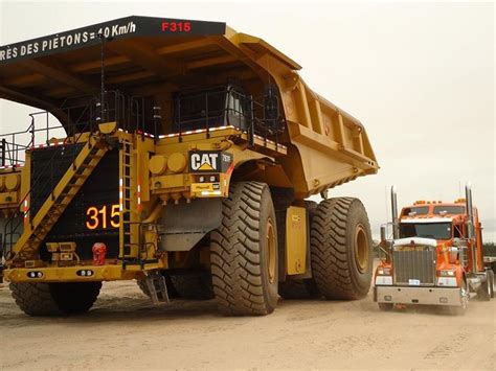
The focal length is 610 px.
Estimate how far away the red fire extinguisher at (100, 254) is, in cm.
828.1
